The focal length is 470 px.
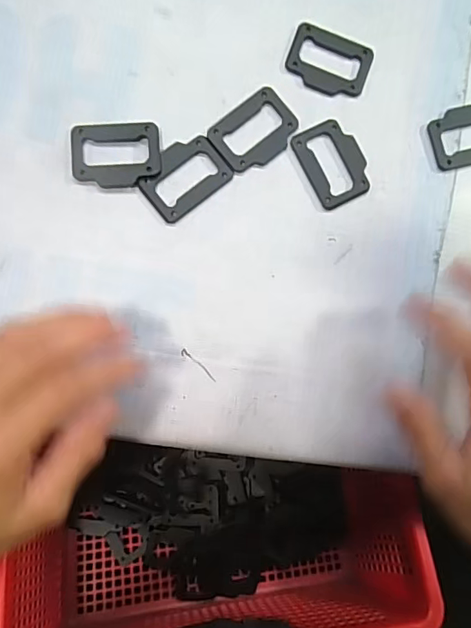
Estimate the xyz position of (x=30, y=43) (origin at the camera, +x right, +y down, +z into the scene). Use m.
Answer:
(-0.125, -0.164, 0.284)

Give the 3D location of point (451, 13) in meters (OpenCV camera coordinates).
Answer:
(0.141, -0.197, 0.307)

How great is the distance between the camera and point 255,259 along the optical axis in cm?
28.4

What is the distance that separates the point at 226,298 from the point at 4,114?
17.2 centimetres

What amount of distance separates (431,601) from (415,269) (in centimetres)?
23.4

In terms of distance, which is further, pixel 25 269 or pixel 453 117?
pixel 453 117

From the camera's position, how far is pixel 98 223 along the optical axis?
0.277m

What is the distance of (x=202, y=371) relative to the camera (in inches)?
10.92

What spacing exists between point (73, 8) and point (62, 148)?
90mm

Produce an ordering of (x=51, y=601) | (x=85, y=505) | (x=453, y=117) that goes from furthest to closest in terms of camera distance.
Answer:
(x=85, y=505), (x=51, y=601), (x=453, y=117)

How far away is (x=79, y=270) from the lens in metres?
0.274

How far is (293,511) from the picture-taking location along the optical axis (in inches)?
16.29

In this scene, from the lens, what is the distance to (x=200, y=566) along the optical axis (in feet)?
1.330

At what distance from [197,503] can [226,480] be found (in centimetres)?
3.1

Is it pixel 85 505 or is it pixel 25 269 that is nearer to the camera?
pixel 25 269

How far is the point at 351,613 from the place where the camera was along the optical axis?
348mm

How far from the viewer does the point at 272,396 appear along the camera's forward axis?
281 mm

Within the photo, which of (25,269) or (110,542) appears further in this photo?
(110,542)

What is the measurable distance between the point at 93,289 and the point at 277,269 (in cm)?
10.9

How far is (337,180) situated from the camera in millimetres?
291

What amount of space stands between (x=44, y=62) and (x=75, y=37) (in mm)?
24

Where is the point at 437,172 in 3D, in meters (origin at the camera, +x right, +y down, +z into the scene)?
(0.129, -0.090, 0.298)

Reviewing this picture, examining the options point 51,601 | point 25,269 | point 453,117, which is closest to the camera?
point 25,269
